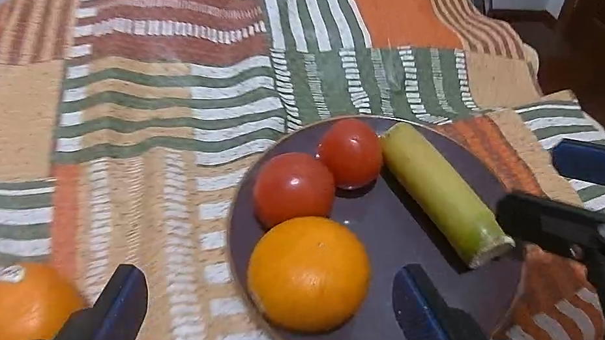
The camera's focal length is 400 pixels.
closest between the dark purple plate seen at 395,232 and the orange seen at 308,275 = The orange
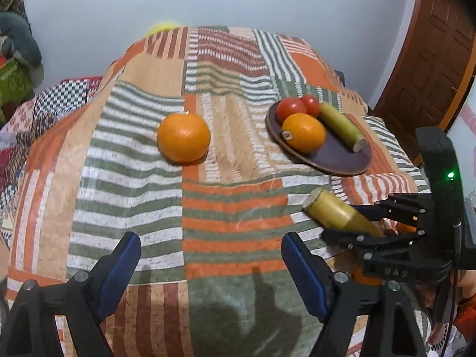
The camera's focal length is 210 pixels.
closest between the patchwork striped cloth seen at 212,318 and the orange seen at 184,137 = The patchwork striped cloth
